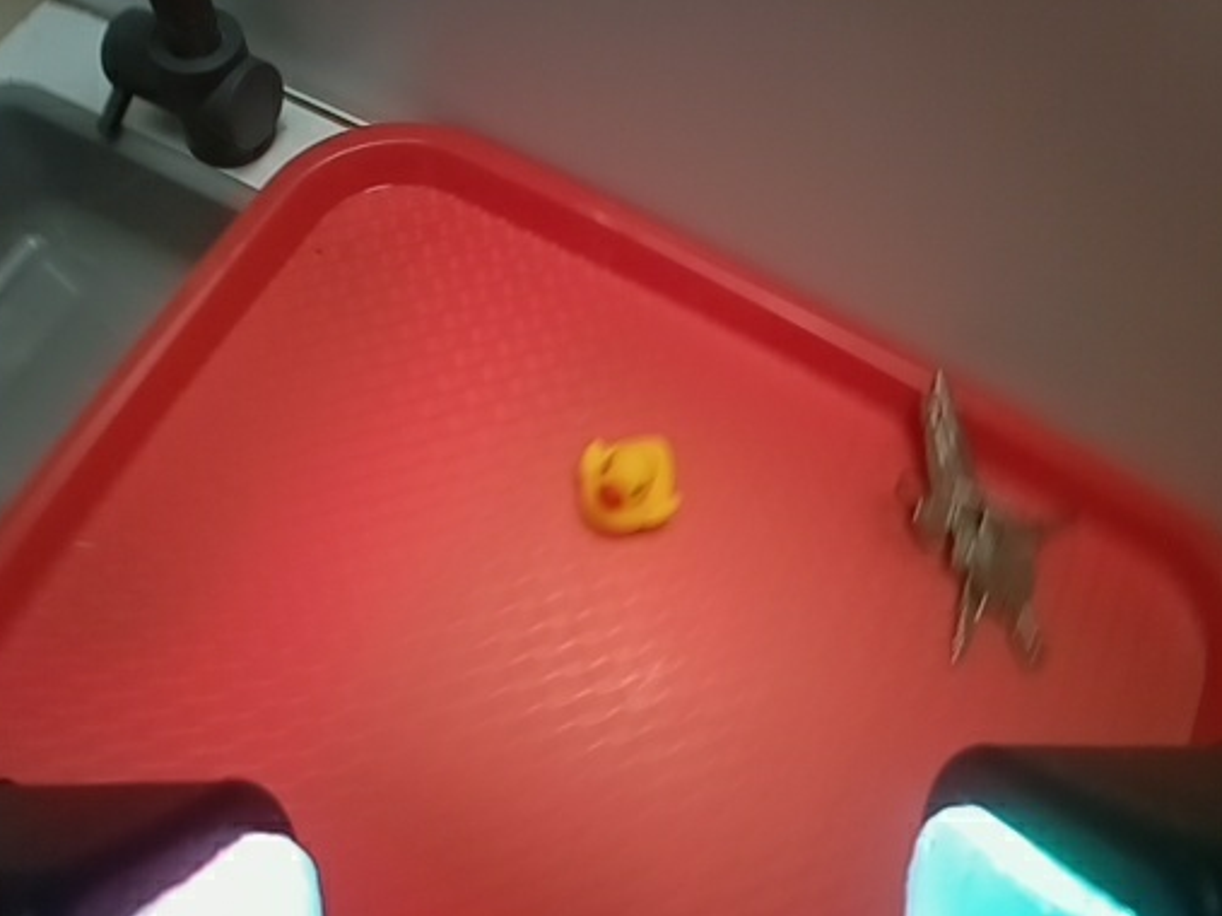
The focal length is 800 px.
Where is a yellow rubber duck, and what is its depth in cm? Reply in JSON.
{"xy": [627, 478], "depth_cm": 26.0}
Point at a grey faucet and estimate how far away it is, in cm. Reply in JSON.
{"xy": [177, 56], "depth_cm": 27.0}
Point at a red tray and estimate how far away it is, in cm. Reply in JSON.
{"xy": [601, 784], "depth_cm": 24.8}
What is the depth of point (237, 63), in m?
0.278
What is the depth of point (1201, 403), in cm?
25.3
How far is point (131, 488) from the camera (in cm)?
26.1
